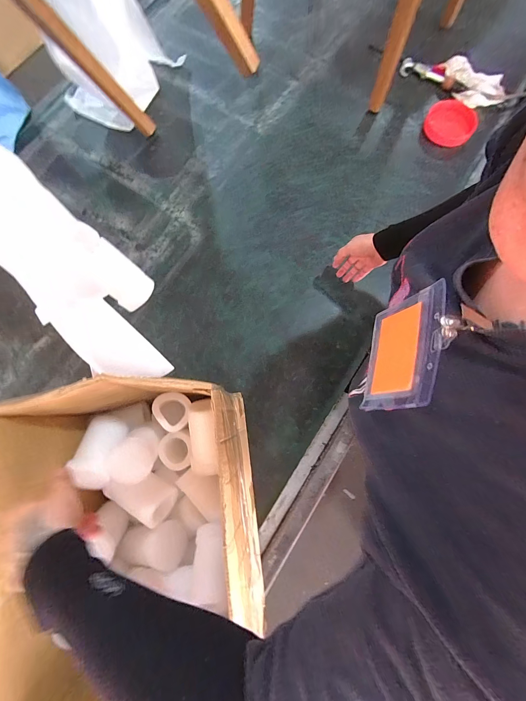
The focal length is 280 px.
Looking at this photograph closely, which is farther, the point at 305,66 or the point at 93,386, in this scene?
the point at 305,66

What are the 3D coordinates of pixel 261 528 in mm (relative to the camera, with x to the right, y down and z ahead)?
(-4, 399, 632)

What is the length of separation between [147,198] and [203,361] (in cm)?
50.4

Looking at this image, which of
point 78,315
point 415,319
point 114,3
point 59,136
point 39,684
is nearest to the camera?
point 415,319

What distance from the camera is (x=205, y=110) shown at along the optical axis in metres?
0.86

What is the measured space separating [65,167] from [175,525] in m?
1.02

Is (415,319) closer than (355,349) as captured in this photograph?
Yes

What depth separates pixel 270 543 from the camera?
0.62 metres

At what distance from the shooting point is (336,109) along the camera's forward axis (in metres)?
0.86

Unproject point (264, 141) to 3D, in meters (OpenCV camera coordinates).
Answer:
(0.003, -0.609, 0.832)

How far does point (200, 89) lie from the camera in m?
0.89

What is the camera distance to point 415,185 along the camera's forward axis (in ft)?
2.62

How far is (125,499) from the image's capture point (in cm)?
47.0

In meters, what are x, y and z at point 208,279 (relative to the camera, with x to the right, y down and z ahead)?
(-0.146, -0.189, 0.757)

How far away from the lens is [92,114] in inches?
33.90

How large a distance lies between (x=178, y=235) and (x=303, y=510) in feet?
2.49

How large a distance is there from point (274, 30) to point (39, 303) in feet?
3.81

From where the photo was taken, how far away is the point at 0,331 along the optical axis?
714 millimetres

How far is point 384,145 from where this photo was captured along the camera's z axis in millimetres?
840

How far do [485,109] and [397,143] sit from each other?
26.6 centimetres

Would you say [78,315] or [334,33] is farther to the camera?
[334,33]

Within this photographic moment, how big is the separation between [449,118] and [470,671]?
1.18m

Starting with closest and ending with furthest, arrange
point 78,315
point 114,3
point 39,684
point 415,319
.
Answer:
point 415,319 < point 39,684 < point 78,315 < point 114,3
